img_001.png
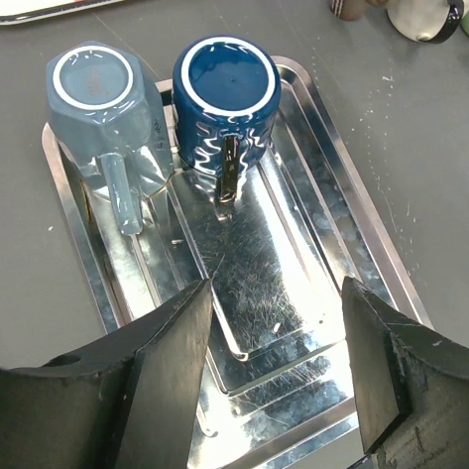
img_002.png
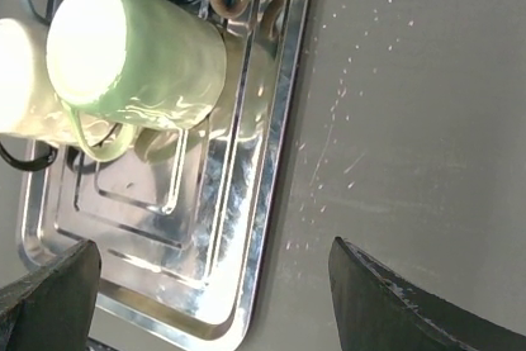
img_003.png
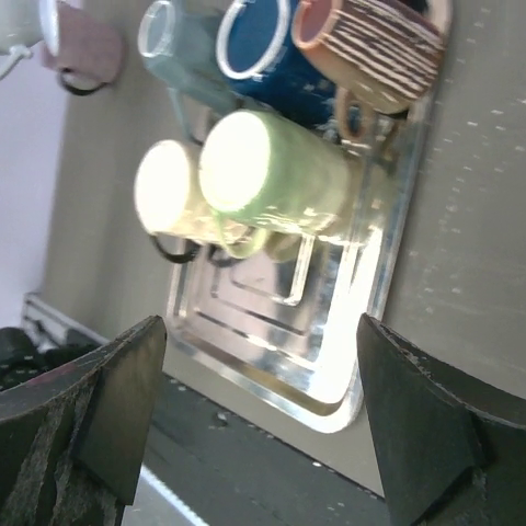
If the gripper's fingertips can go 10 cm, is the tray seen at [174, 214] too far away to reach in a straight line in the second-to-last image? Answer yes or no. Yes.
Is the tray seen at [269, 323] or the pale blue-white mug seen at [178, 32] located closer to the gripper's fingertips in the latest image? The tray.
